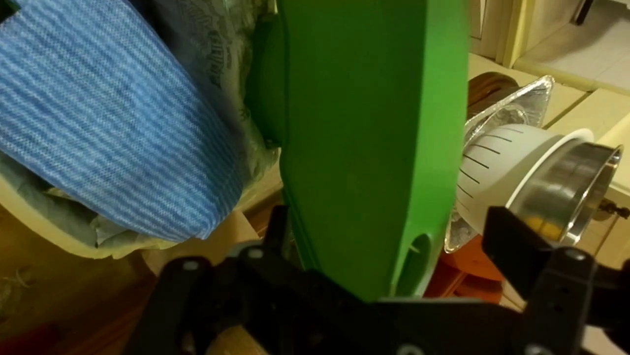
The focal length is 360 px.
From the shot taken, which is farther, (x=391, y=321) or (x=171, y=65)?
(x=171, y=65)

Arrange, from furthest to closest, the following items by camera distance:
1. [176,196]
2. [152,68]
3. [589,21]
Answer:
[589,21]
[176,196]
[152,68]

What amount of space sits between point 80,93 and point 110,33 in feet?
0.128

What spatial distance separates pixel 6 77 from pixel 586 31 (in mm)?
1230

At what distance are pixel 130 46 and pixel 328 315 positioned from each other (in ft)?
0.681

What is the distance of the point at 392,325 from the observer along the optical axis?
0.076 meters

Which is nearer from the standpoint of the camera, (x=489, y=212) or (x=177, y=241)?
(x=489, y=212)

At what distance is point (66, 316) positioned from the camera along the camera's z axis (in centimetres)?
55.8

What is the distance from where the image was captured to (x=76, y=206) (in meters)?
0.307

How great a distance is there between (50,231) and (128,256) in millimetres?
315

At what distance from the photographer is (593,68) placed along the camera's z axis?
83.7 centimetres

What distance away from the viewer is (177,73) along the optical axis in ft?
0.777

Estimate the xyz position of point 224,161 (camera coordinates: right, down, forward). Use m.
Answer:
(-0.072, -0.014, 0.279)

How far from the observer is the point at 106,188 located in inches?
9.39

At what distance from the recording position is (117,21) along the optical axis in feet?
0.680

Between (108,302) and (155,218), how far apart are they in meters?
0.444

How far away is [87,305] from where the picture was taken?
57.0 centimetres

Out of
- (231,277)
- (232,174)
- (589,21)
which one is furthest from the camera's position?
(589,21)

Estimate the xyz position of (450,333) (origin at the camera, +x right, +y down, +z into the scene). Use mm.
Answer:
(31, 36, 85)

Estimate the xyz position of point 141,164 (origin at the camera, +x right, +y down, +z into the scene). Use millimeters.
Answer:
(-119, -10, 243)

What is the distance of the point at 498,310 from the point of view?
93 millimetres

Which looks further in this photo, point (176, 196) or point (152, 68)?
point (176, 196)

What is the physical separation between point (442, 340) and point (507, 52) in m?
0.985
